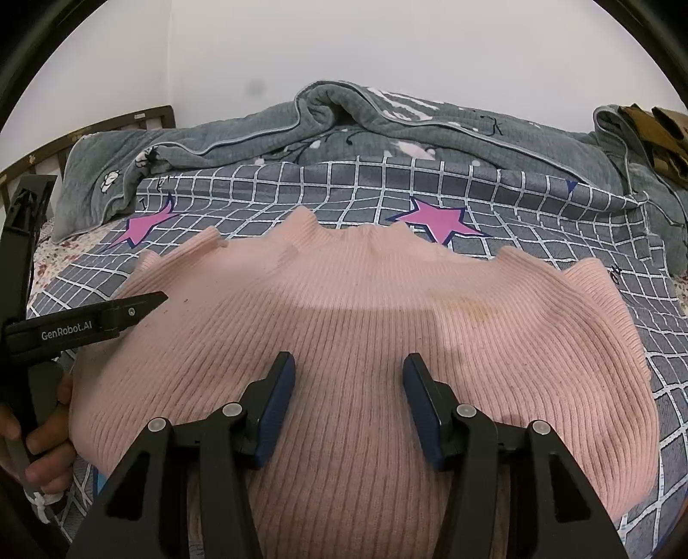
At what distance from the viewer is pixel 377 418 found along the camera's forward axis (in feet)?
0.32

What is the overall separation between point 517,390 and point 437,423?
0.06m

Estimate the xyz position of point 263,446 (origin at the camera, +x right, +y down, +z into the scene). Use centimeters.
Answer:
(-2.5, 4.5, 6.6)

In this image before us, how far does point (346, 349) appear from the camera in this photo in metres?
0.13

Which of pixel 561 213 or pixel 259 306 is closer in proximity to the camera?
pixel 259 306

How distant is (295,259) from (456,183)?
27.6 centimetres

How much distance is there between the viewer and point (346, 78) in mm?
614

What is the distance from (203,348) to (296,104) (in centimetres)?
47.2

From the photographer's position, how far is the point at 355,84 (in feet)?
1.24

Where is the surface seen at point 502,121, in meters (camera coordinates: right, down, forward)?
(0.315, -0.352, 0.392)

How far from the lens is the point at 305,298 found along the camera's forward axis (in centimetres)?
16.6

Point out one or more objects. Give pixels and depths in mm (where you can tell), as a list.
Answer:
- rumpled grey-green quilt (386, 138): 383 mm
- pink ribbed knit sweater (365, 335): 141 mm
- wooden headboard (145, 116)

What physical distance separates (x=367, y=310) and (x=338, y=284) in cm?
3.6

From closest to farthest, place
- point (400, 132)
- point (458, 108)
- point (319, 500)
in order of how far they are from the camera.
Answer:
1. point (319, 500)
2. point (400, 132)
3. point (458, 108)

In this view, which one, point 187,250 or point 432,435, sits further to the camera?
point 187,250

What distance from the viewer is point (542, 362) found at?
10.8 centimetres

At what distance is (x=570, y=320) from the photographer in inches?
4.68

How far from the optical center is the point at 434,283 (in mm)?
183
